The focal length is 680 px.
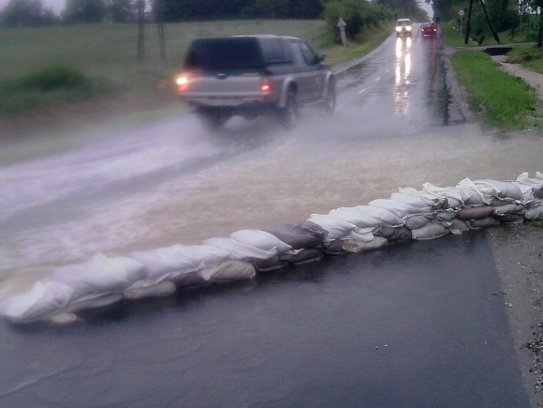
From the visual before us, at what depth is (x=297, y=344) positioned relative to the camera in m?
4.83

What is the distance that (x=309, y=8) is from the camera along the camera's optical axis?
34.8 metres

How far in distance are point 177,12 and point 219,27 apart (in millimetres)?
1675

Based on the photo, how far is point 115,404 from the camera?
13.6 ft

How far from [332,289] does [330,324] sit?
747mm

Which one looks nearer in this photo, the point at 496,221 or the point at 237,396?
the point at 237,396

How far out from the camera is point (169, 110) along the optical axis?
19.5 meters

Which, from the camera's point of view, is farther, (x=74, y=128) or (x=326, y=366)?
(x=74, y=128)

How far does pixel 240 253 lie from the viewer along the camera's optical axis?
20.4 ft

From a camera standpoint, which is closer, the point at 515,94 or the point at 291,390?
the point at 291,390

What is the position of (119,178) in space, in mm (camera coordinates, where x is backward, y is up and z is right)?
(-11014, 405, -2415)

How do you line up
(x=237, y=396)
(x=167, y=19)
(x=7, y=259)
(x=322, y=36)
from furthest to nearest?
(x=322, y=36) → (x=167, y=19) → (x=7, y=259) → (x=237, y=396)

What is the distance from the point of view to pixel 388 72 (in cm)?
3144

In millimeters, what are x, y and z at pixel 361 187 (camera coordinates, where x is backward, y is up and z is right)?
(-9542, 237, 1271)

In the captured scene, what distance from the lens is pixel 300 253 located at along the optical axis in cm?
650

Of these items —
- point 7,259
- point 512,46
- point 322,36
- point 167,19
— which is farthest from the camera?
point 512,46

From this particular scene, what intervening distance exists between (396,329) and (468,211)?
2872 millimetres

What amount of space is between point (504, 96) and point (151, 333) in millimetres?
15627

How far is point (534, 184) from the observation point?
7859 millimetres

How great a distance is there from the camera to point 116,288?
563 centimetres

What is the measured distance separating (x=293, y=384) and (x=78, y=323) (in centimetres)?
195

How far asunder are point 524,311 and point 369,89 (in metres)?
19.7

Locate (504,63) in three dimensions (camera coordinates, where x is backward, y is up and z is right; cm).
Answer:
(-3564, 749, 1241)
